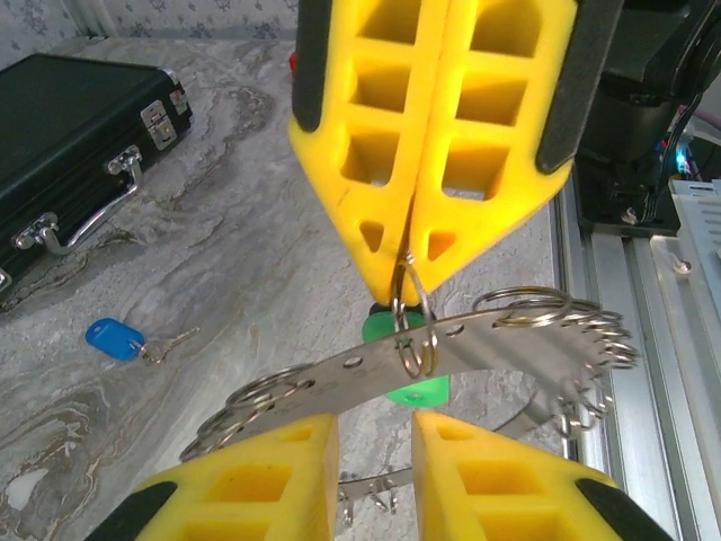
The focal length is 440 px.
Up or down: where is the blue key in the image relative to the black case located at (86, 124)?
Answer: down
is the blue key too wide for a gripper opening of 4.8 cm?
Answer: nope
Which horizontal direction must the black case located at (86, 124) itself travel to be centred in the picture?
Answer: right
